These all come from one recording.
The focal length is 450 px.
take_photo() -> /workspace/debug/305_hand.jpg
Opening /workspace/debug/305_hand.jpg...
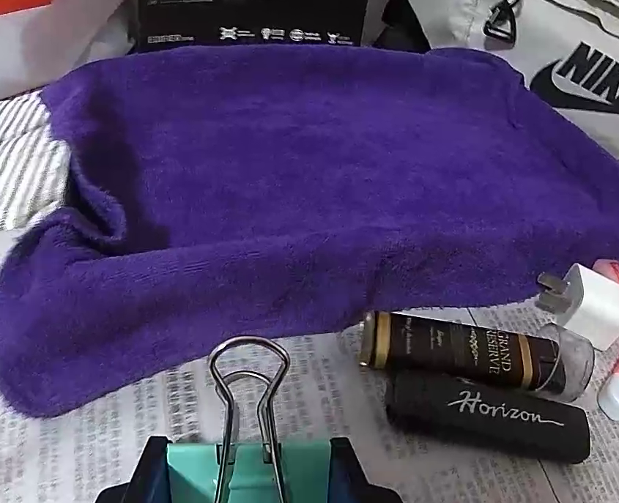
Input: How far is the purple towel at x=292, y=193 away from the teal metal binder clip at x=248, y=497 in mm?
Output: 145 millimetres.
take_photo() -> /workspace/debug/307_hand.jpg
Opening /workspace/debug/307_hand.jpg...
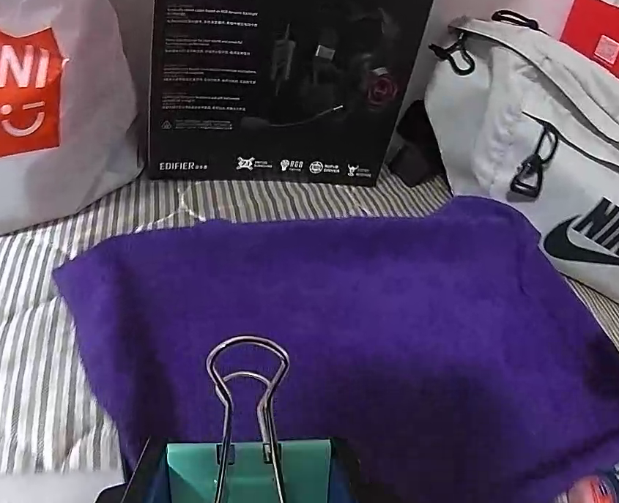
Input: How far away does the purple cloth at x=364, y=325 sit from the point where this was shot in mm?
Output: 279 millimetres.
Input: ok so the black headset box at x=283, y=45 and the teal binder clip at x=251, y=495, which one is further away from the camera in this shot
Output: The black headset box.
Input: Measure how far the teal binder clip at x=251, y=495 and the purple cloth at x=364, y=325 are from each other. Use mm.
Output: 189 millimetres.
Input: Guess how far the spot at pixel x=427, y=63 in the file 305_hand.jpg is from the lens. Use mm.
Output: 330 millimetres.
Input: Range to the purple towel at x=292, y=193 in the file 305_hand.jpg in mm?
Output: 213 millimetres.
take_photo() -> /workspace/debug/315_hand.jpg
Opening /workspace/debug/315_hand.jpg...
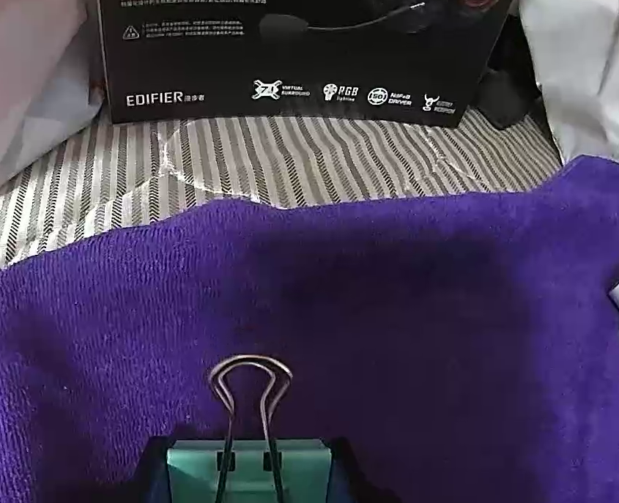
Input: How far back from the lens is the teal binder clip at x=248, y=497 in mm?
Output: 99 millimetres.
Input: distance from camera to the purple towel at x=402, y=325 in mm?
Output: 156 millimetres.
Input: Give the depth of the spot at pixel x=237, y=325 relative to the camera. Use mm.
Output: 134 millimetres.
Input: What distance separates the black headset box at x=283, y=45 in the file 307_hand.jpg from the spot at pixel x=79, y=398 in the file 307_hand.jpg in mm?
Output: 279 millimetres.
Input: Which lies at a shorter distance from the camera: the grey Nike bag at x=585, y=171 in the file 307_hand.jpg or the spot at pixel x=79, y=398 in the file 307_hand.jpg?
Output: The spot at pixel x=79, y=398 in the file 307_hand.jpg.
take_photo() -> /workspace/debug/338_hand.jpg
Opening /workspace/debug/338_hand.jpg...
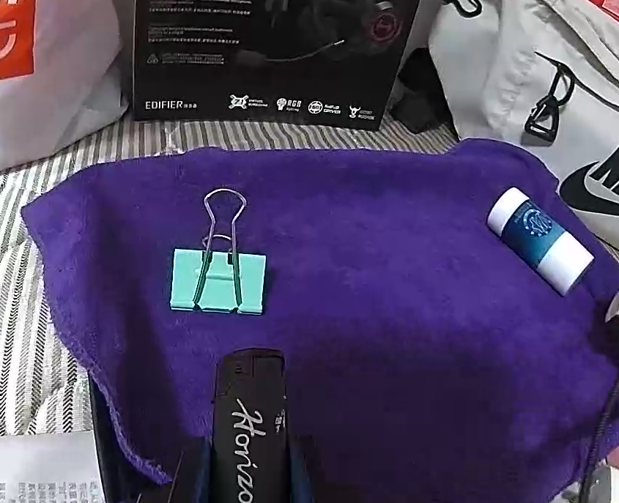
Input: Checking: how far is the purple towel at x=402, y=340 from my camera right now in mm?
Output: 212 millimetres.
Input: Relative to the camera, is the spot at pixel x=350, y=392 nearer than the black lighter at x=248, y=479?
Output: No.
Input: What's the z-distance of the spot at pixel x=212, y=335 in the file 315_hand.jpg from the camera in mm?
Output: 130 millimetres.
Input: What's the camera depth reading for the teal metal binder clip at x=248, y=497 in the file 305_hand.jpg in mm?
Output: 98 millimetres.
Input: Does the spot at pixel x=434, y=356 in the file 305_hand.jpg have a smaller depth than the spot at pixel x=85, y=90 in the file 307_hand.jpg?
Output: Yes.
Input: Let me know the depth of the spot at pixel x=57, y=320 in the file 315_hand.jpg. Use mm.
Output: 107 millimetres.
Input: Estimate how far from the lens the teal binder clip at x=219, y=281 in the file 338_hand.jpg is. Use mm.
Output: 196 millimetres.
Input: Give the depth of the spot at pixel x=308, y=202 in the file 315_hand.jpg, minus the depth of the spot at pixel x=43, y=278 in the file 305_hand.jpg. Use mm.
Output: 90 millimetres.
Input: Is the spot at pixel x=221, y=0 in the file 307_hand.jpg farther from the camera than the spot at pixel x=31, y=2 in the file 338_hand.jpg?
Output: Yes.
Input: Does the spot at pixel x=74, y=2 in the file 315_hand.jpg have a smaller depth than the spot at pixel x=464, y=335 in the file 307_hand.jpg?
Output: Yes.
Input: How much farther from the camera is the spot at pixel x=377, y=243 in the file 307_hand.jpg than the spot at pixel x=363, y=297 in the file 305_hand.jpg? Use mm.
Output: 163 millimetres.
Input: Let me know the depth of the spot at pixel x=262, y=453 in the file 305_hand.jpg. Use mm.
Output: 100 millimetres.
